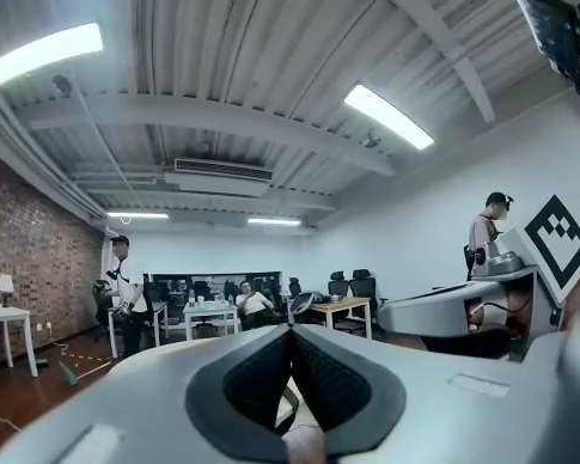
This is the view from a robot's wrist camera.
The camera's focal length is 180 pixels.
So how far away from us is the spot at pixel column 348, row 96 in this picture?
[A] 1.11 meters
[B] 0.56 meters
[A] 1.11 meters
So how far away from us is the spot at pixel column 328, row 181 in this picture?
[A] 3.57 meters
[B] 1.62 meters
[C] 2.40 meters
[A] 3.57 meters
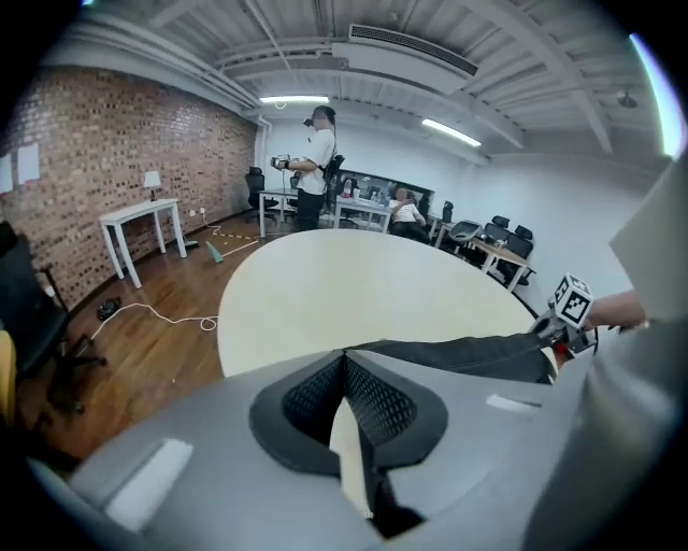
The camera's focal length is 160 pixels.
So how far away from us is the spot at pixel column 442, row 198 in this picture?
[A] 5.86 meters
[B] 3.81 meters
[B] 3.81 meters
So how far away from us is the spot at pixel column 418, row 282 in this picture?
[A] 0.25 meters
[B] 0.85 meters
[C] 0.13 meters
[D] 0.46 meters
[D] 0.46 meters
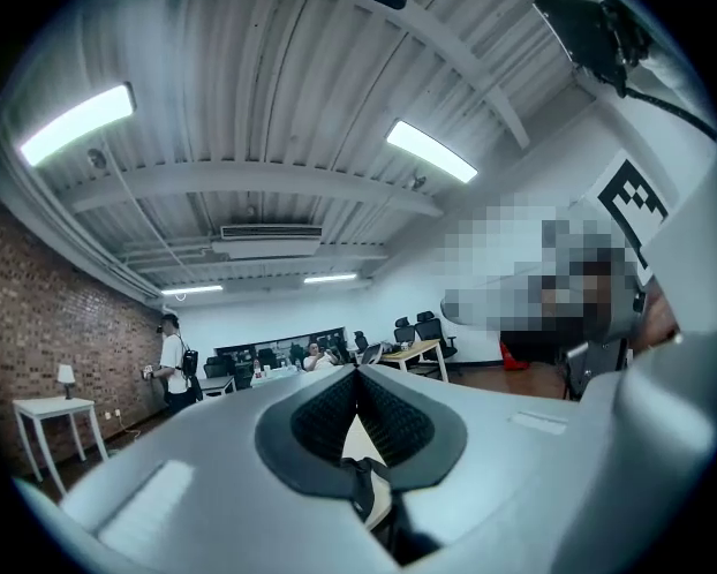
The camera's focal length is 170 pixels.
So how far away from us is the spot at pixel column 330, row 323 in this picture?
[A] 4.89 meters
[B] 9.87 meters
[A] 4.89 meters
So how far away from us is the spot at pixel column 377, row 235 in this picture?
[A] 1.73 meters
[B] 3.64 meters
[B] 3.64 meters
